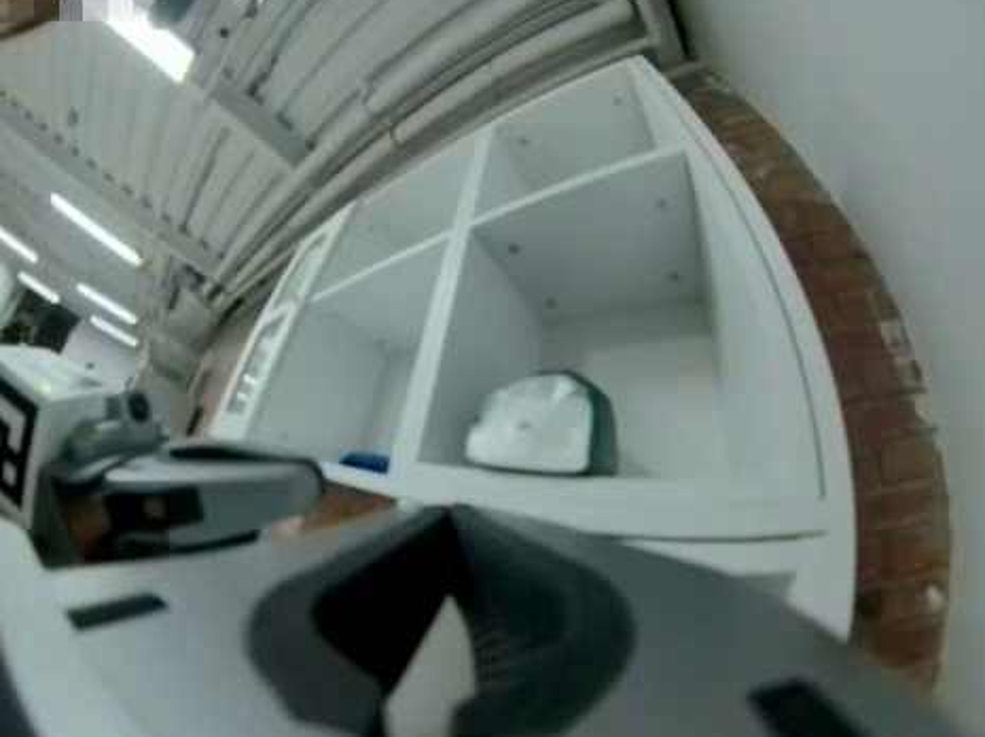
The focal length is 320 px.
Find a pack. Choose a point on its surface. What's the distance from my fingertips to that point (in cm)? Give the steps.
Where the fingertips would meet: at (428, 501), depth ~ 10.7 cm
Pack: at (543, 420), depth ~ 20.2 cm
Forward = object depth - fingertip depth = 20.2 - 10.7 = 9.5 cm
Right of the fingertips ~ 7.0 cm
Down from the fingertips ~ -0.8 cm
Distance = sqrt(forward**2 + right**2 + down**2) = sqrt(9.5**2 + 7.0**2 + (-0.8)**2) = 11.8 cm
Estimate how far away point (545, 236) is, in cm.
37.1
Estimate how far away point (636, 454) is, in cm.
35.8
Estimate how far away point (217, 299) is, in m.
2.87
